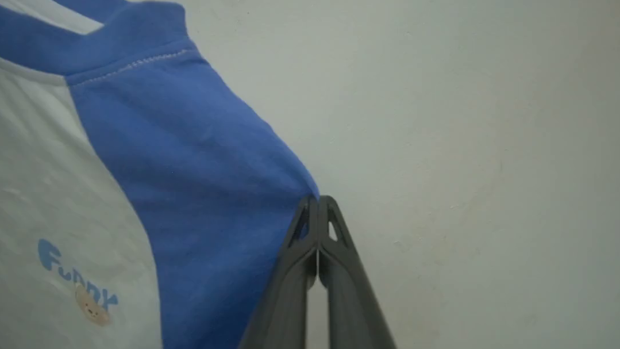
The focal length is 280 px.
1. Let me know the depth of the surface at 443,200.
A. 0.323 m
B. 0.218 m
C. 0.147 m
B.
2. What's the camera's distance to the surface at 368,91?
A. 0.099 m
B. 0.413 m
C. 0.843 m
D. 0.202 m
D.
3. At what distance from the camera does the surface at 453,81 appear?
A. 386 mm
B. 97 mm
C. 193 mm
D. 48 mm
C.
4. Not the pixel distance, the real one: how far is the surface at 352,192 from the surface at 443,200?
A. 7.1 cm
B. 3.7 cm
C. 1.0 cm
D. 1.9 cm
A.
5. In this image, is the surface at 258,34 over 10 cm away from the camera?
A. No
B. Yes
B.
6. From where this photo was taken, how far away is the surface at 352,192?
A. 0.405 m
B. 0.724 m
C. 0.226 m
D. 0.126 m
C.
